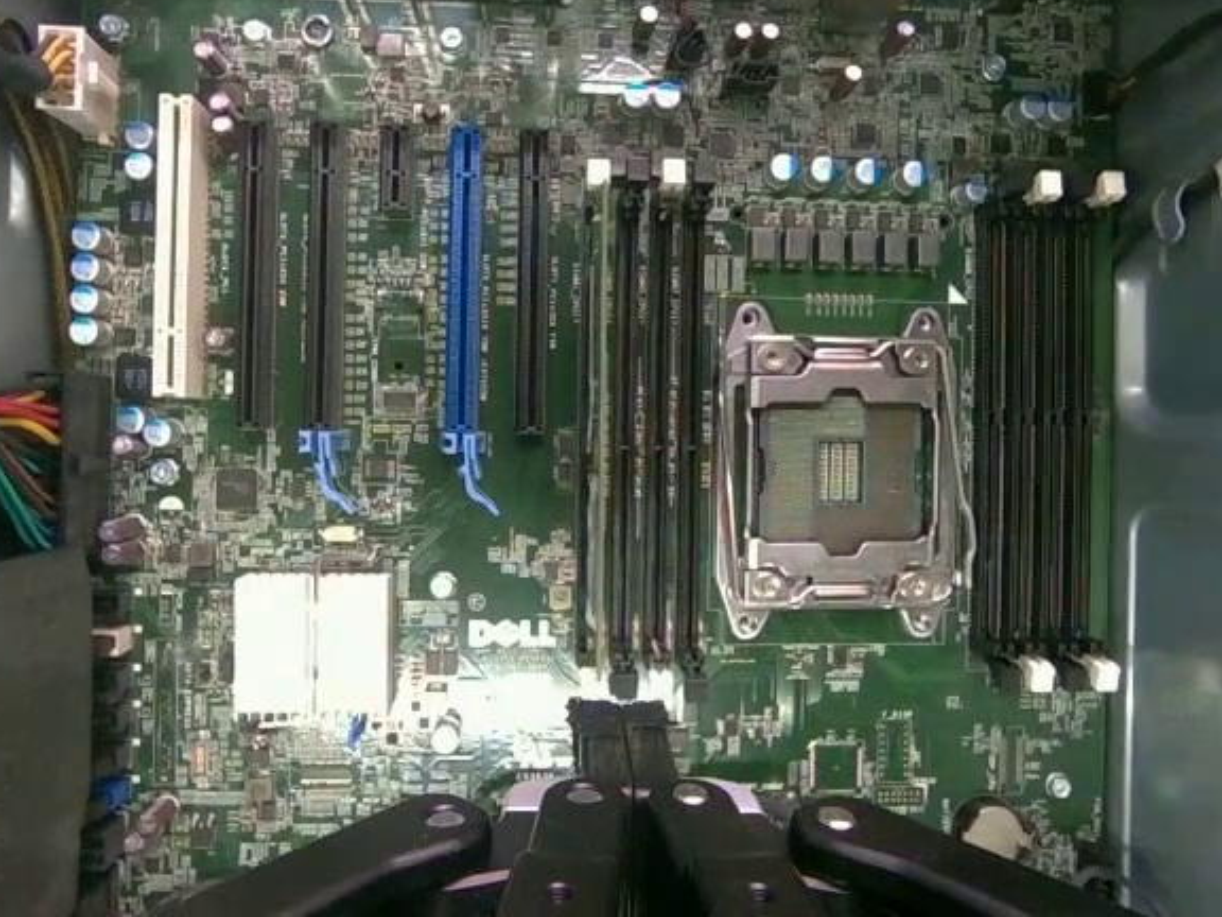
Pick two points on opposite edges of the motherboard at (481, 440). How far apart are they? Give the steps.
True span ≈ 30.3 cm
Opposite edges: (116, 451), (1107, 422)
Span in pixels = √((1107 - 116)² + (451 - 422)²) = 991 px
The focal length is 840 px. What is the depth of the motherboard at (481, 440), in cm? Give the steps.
Depth = focal length × true span / span in pixels = 840 × 30.3 / 991 = 25.7 cm
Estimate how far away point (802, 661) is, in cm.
26.0
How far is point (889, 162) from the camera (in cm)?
26.4
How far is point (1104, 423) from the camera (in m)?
0.27
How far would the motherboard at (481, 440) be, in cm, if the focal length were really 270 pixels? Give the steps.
Depth = focal length × true span / span in pixels = 270 × 30.3 / 991 = 8.3 cm
